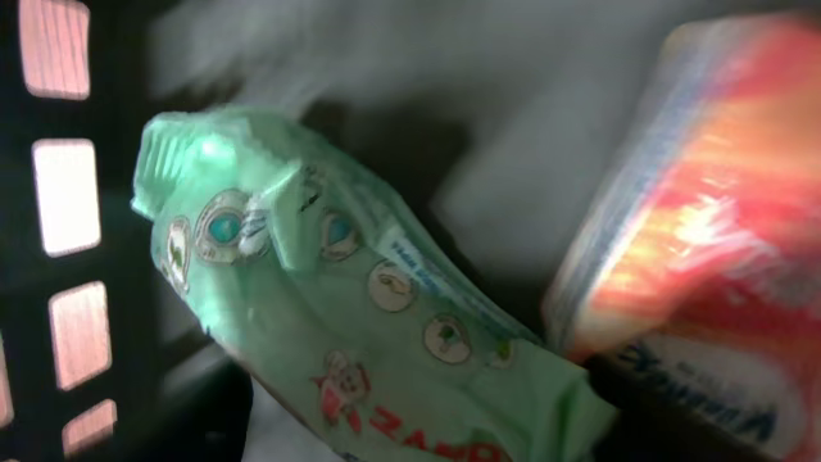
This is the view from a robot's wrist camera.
Q1. In the tool frame, what's the up-or-down component of the offset to the green packet near <321, 286> from the tool axis (mm)? Just the number. Count up as positive.
A1. 26

Q2. Quick one: lateral offset from the jaws to the green packet near <321, 286> (mm)? Just the number. Positive means right.
A2. -17

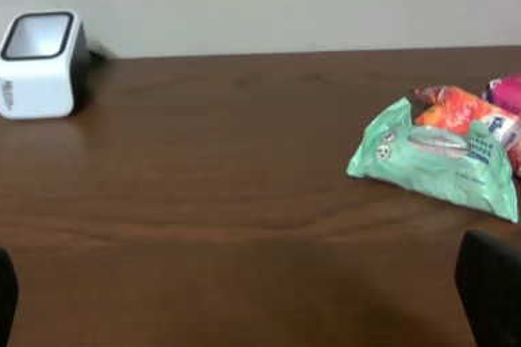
Q3. Quick one: lateral offset from the jaws to the green packet near <440, 164> (mm)? Just the number. Use signs: + is right.
A3. 164

